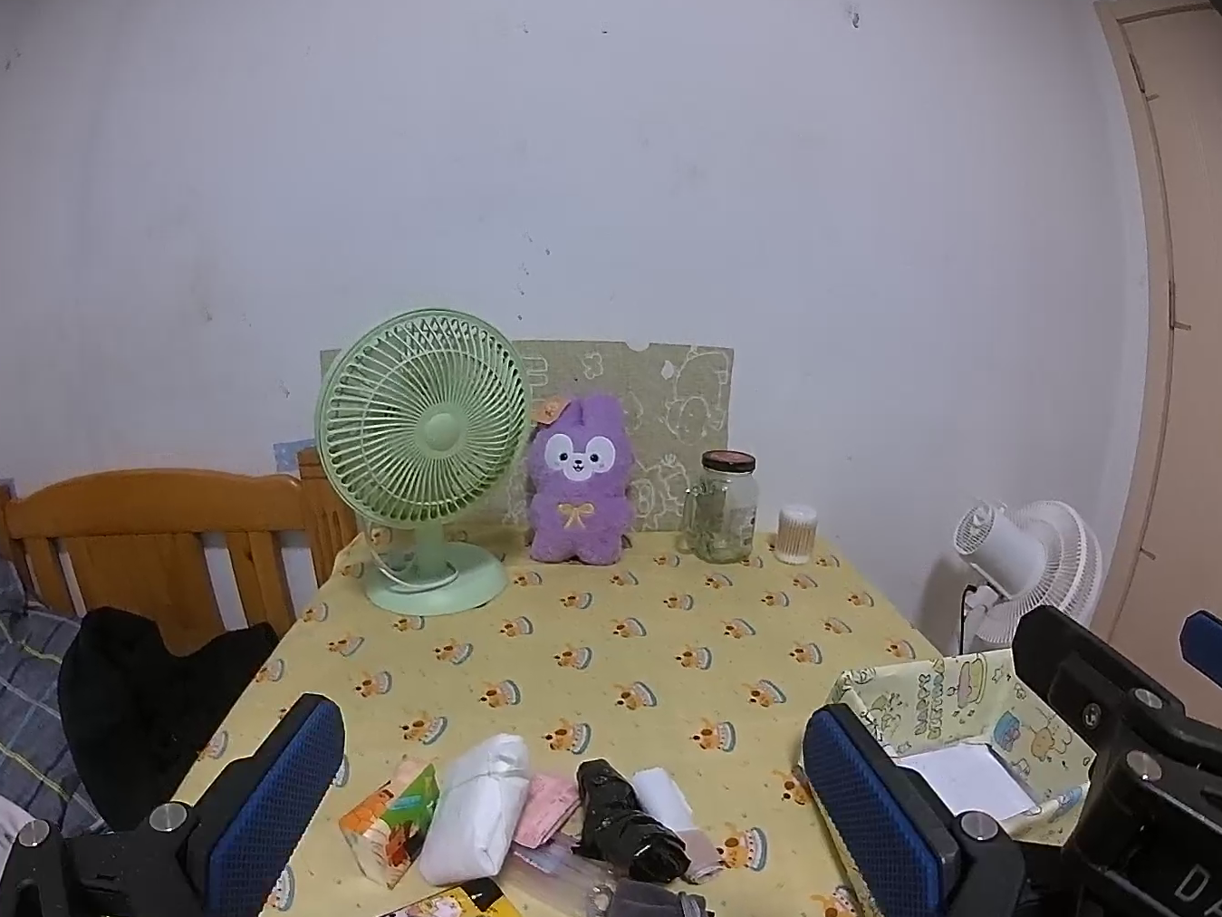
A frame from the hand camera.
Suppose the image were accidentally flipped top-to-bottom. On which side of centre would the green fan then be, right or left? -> left
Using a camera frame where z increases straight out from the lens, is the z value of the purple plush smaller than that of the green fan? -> no
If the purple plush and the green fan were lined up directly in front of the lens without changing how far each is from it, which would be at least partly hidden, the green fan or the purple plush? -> the purple plush
